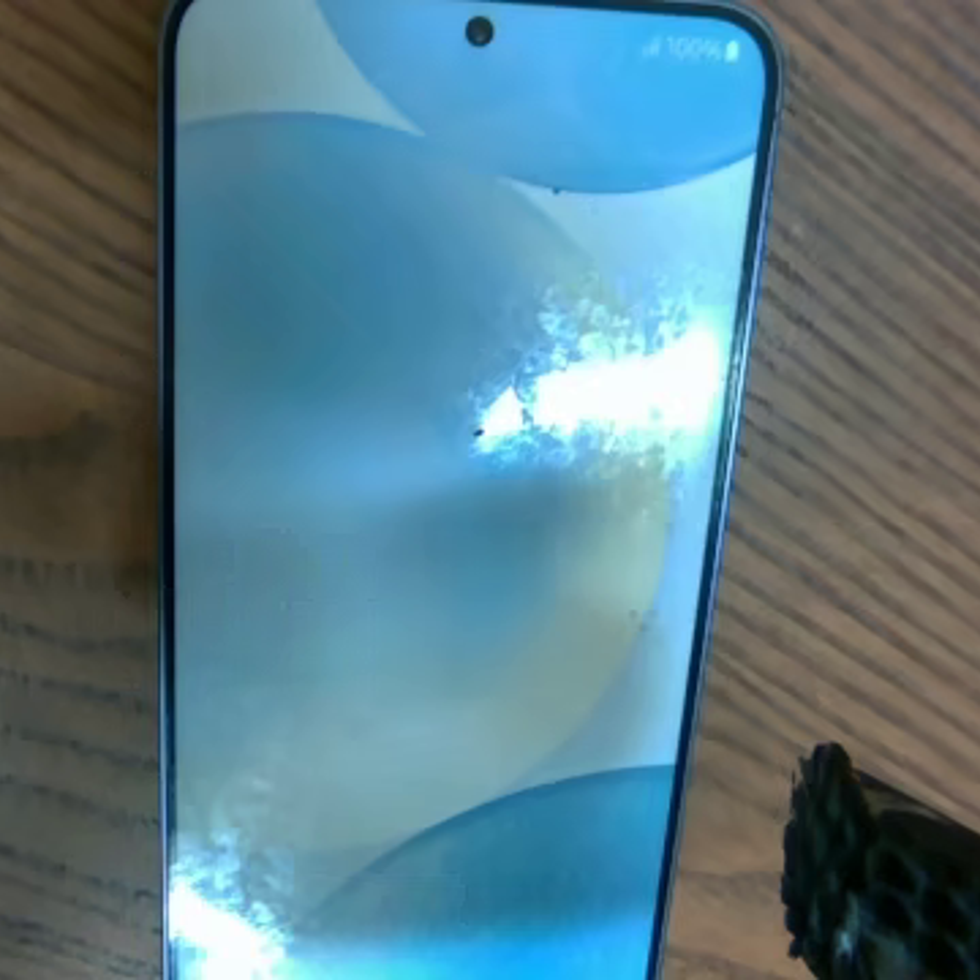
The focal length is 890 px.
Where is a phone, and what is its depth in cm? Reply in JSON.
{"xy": [464, 191], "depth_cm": 11.1}
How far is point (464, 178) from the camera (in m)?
0.111
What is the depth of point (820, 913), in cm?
9.2
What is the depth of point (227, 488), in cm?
11.5
